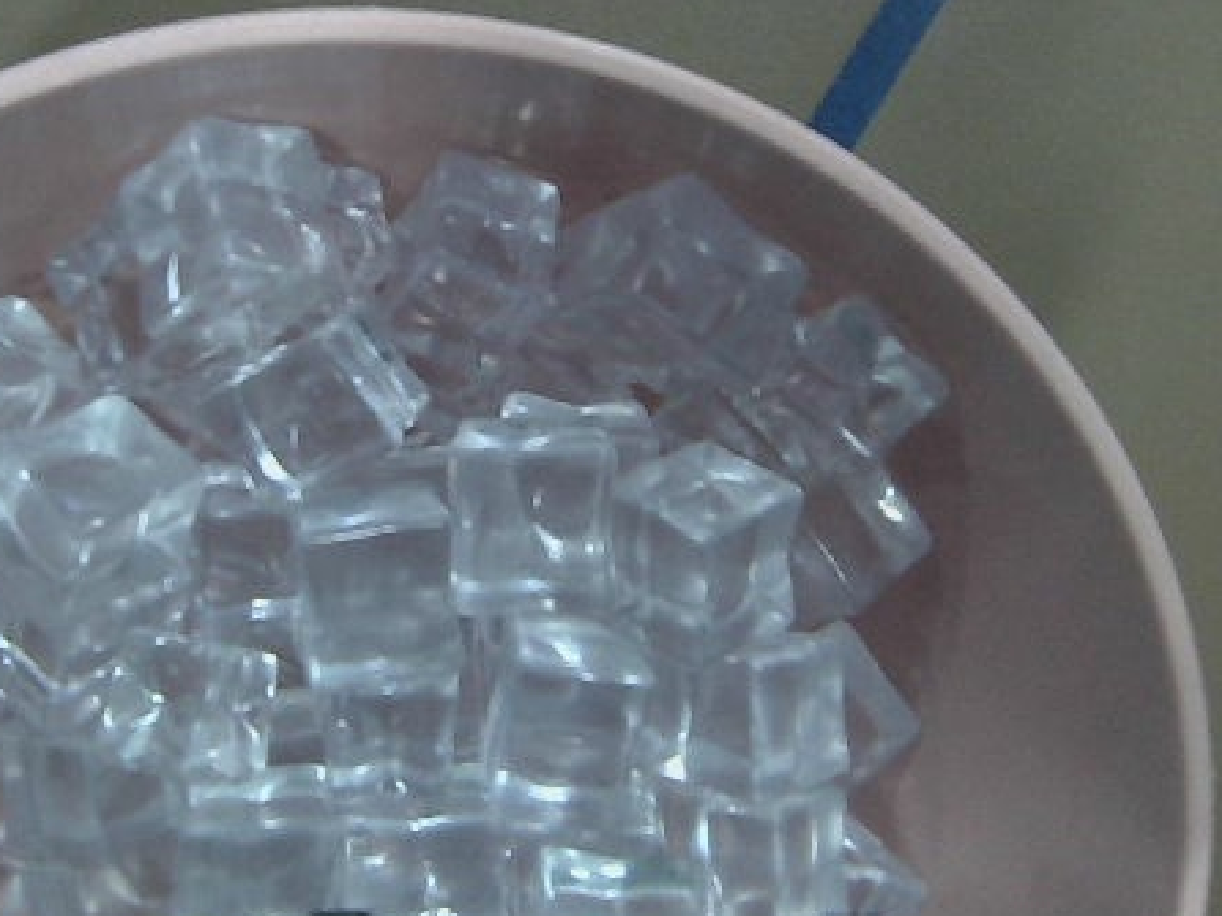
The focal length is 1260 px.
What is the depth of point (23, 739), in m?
0.187
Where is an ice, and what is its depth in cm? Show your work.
Location: (706, 520)
Edges: (708, 444), (708, 657)
Apparent size = 657 − 444 = 213 px
True size ≈ 3.0 cm
Distance = focal length × true size ÷ apparent size = 1260 × 3.0 ÷ 213 = 17.7 cm
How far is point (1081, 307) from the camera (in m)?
0.243
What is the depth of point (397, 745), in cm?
18.0
